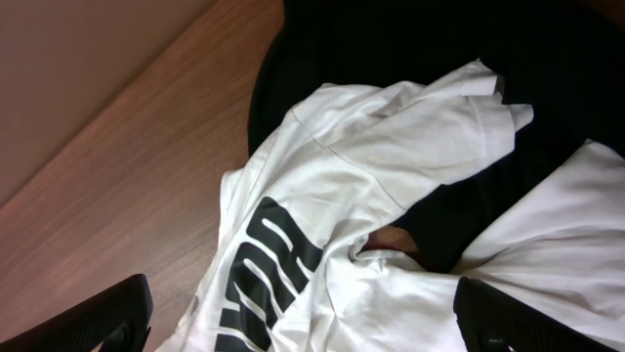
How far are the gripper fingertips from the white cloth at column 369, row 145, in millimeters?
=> 190 mm
